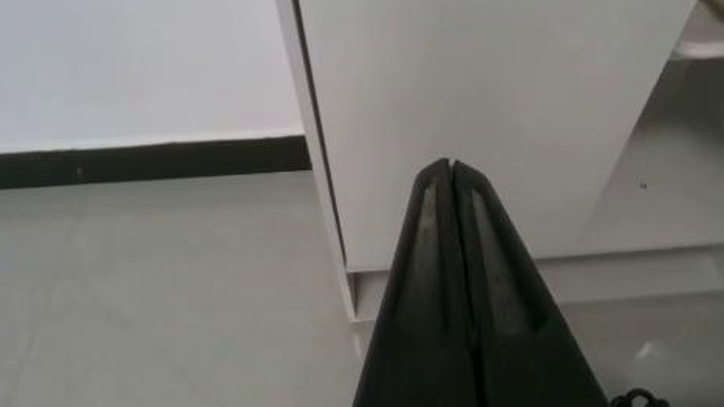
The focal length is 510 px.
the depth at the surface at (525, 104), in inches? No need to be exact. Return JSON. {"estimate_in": 13}
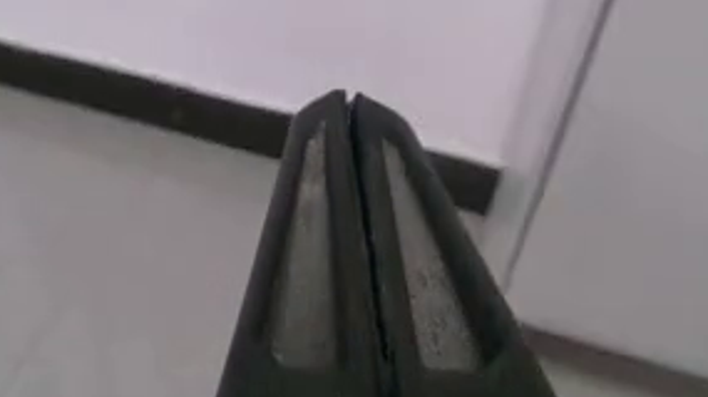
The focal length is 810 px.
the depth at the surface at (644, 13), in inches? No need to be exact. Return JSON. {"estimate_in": 19}
